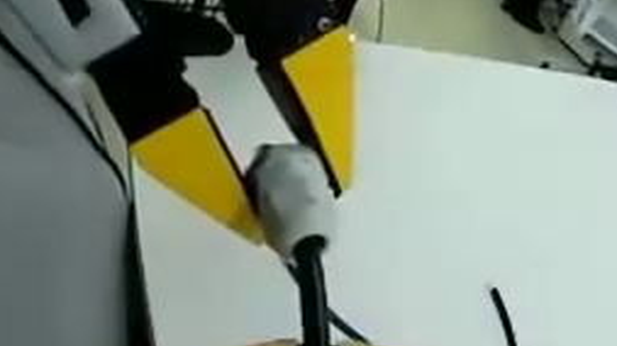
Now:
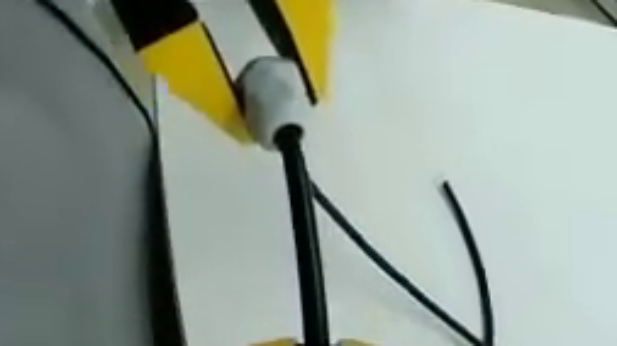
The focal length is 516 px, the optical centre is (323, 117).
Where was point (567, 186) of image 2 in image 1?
[539, 243]
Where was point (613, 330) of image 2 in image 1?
out of view
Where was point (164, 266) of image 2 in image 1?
[145, 337]
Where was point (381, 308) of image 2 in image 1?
out of view
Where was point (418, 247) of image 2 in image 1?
[394, 313]
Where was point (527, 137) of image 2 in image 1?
[500, 196]
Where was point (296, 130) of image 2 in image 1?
moved
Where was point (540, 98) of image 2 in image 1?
[512, 155]
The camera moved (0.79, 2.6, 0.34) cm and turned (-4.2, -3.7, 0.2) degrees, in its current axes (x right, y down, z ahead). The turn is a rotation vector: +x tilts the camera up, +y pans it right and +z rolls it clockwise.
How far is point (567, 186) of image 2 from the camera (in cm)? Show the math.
In image 1: (539, 243)
Lens distortion: too large to triangulate
Estimated depth ≈ 51.1 cm
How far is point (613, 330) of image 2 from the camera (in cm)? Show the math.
In image 1: out of view, so can't triangulate
Estimated depth ≈ 38.3 cm
